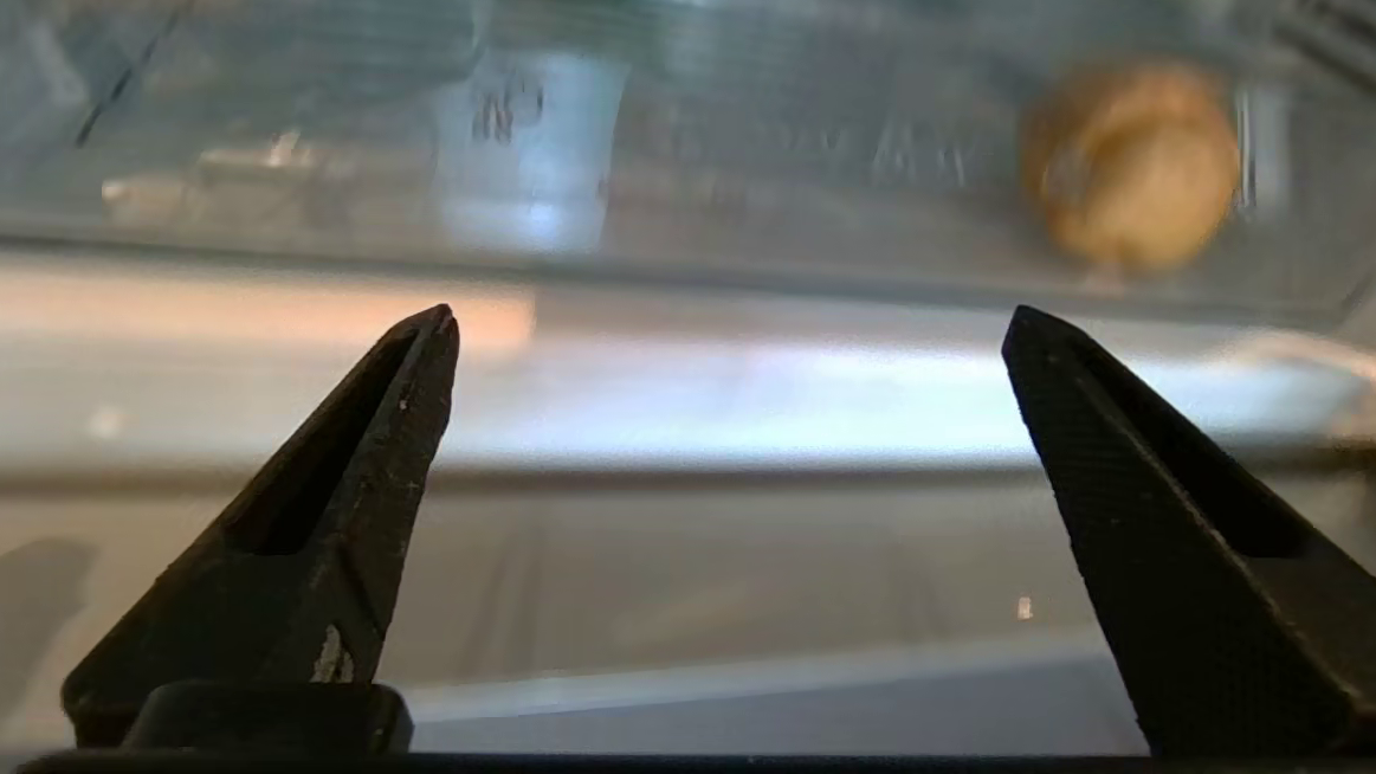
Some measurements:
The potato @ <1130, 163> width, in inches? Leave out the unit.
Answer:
2.9
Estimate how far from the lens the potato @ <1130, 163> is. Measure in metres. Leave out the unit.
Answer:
0.245
